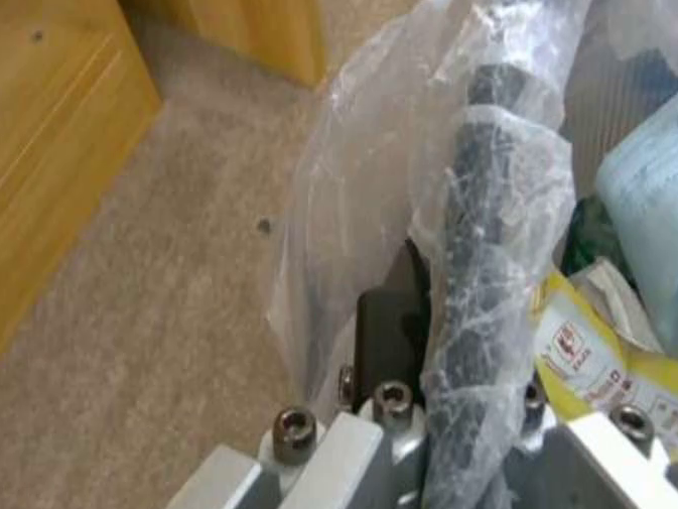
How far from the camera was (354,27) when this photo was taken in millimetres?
581

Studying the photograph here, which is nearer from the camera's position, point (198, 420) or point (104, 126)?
point (198, 420)

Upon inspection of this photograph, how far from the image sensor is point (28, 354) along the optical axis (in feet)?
1.509

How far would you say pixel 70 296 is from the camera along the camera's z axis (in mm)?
479

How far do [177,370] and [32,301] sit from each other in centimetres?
15.6

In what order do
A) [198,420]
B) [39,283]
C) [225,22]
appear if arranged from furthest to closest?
[225,22], [39,283], [198,420]

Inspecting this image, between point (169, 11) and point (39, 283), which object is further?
point (169, 11)

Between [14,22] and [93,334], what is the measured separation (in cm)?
24.4

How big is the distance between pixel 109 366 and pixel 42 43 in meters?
0.240

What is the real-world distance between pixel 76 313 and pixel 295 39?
0.289 m

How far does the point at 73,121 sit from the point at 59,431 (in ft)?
0.690

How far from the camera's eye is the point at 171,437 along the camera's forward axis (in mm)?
415

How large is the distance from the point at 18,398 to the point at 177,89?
28.3 centimetres

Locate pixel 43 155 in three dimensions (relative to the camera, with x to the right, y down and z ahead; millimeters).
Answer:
(-261, -65, 459)

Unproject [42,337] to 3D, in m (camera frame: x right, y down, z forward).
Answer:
(-0.268, 0.057, 0.465)

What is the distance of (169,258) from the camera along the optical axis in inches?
19.09

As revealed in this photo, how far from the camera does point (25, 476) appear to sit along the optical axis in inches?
16.39

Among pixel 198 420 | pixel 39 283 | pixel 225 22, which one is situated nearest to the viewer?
pixel 198 420

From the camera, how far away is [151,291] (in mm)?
472

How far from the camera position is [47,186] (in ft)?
1.534

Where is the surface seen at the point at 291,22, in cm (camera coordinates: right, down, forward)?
(-4.5, -17.2, 50.0)

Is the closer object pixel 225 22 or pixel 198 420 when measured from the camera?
pixel 198 420

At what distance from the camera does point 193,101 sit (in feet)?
1.836
